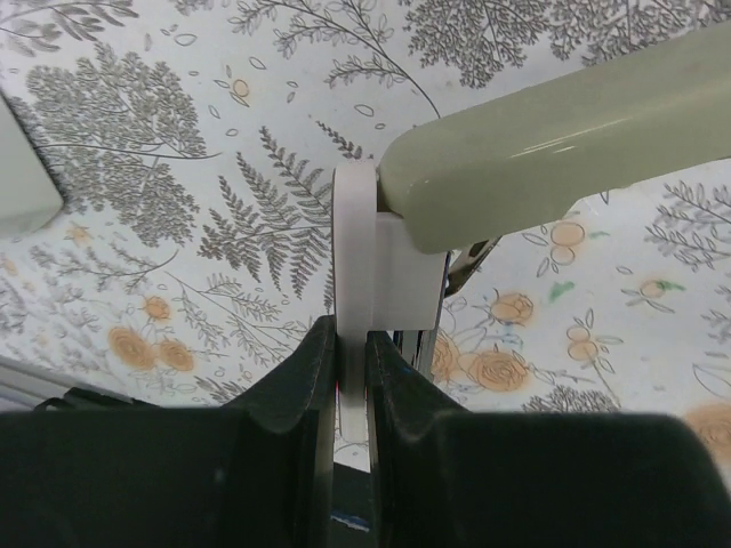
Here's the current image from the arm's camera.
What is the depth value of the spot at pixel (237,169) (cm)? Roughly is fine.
22 centimeters.

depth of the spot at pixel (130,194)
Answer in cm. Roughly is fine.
25 centimeters.

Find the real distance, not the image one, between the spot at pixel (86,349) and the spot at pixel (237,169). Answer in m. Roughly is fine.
0.22 meters.

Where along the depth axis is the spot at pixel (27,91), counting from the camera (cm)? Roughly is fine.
24 centimeters.

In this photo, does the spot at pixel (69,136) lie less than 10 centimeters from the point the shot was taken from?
No.

